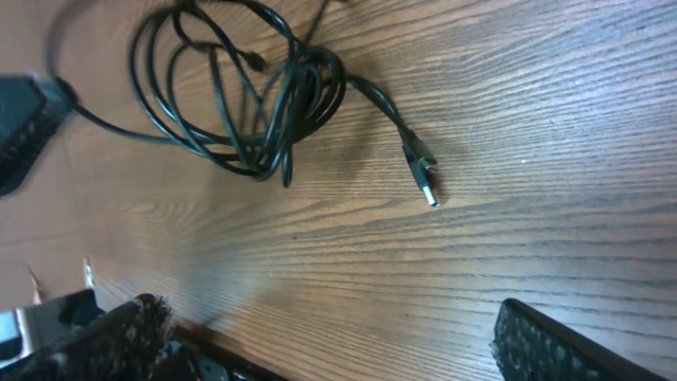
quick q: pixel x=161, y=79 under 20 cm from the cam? Nope.
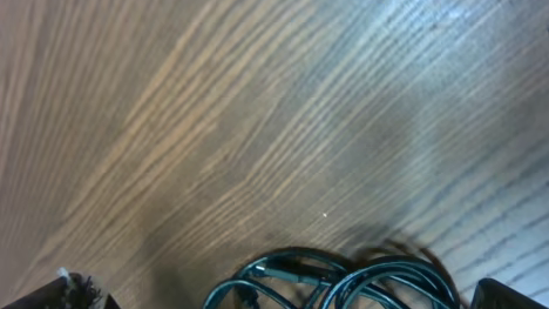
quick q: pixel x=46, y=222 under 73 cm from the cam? Yep.
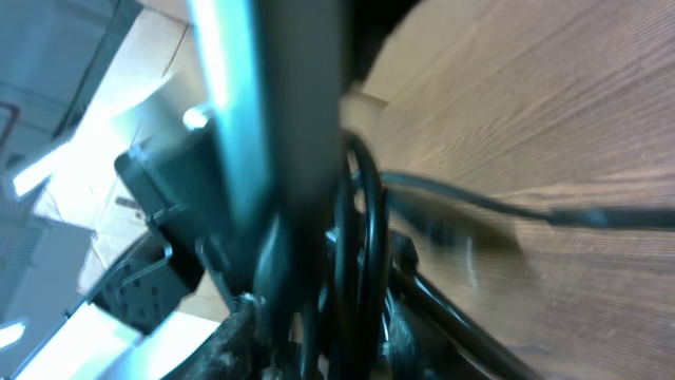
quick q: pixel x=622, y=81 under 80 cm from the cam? Yep.
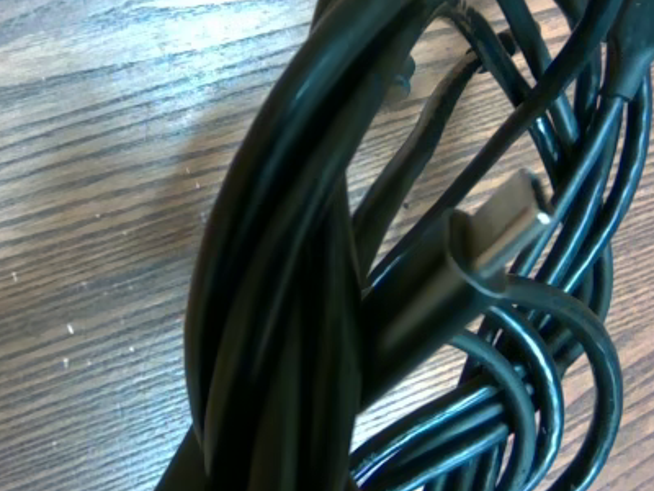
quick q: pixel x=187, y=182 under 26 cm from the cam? Yep.
